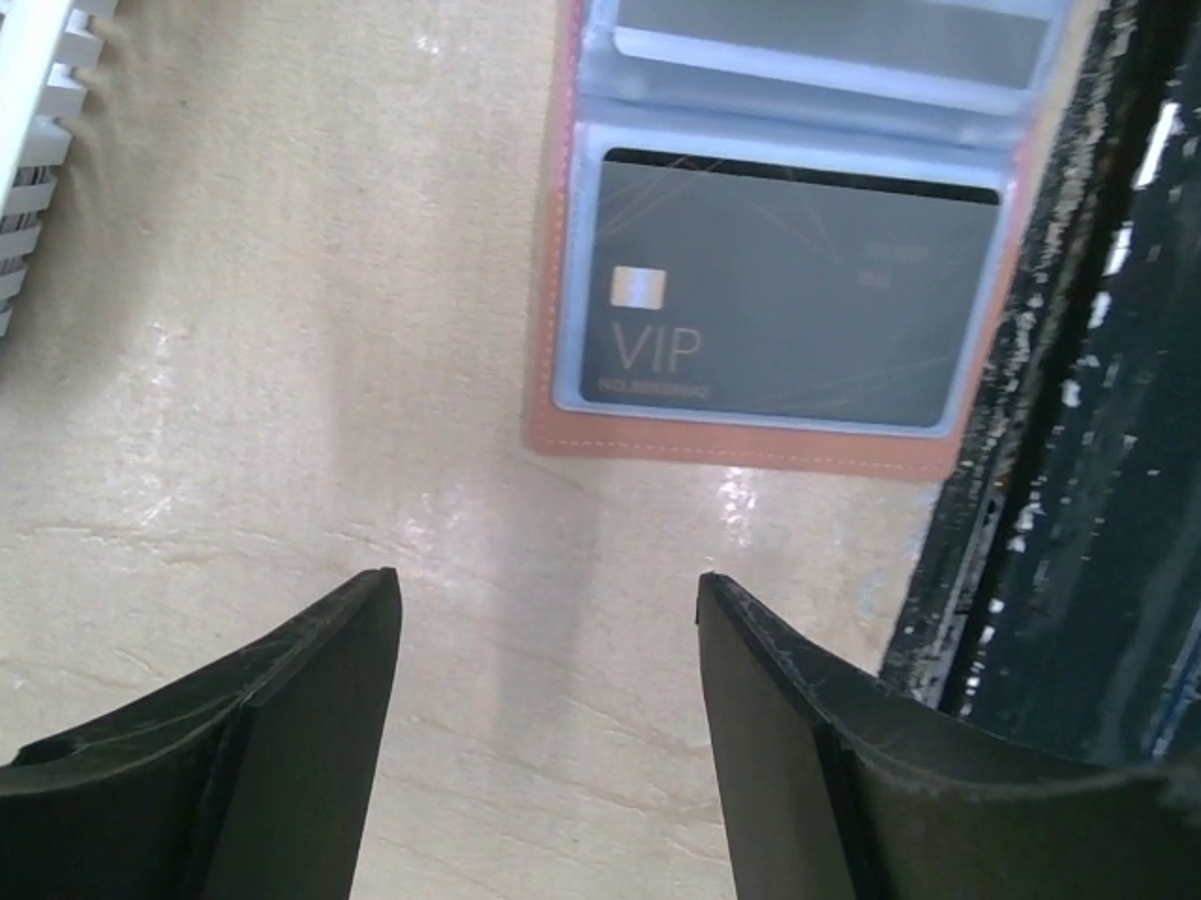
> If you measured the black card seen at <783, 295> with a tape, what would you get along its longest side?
~3.3 in
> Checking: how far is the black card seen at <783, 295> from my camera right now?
~6.8 in
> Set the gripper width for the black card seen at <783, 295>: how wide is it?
~2.1 in
